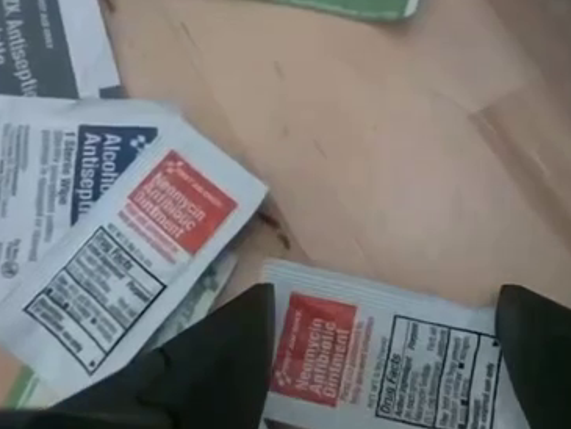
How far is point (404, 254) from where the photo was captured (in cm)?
10.0

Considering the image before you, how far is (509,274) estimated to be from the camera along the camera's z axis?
9.6cm

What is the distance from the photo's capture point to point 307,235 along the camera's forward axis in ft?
0.338

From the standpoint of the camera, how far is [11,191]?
111mm

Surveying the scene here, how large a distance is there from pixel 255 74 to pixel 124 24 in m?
0.032

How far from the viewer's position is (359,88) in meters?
0.107

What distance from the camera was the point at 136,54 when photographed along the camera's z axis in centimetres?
11.4

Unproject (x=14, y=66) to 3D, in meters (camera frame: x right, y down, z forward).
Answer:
(-0.058, -0.032, 0.116)

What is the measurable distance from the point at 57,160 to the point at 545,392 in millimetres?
104

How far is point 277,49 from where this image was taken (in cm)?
11.0

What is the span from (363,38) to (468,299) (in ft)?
0.193

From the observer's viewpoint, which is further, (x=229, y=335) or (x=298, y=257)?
(x=298, y=257)

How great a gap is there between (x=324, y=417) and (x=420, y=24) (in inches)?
3.27

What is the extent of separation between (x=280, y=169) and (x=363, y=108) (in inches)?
0.85

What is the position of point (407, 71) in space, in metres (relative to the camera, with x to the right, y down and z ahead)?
(0.026, -0.030, 0.106)

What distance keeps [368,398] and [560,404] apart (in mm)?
34

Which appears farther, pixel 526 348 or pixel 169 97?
pixel 169 97

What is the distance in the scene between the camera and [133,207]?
10.7cm

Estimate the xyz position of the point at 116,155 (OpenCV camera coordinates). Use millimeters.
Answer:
(-35, -12, 110)

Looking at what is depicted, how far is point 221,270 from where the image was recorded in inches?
4.11
